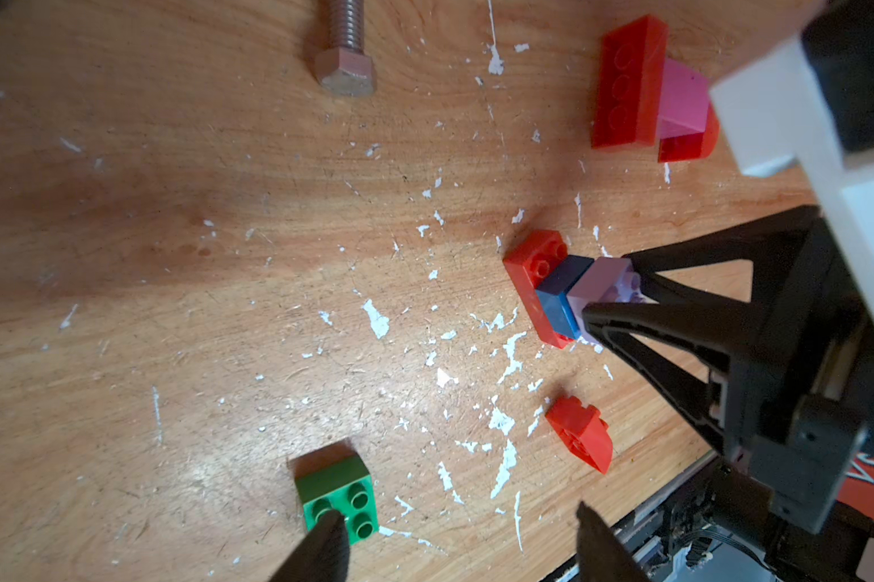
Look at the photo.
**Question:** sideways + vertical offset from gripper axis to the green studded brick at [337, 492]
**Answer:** Move 0.053 m left and 0.060 m down.

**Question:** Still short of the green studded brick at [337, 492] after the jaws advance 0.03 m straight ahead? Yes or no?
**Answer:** Yes.

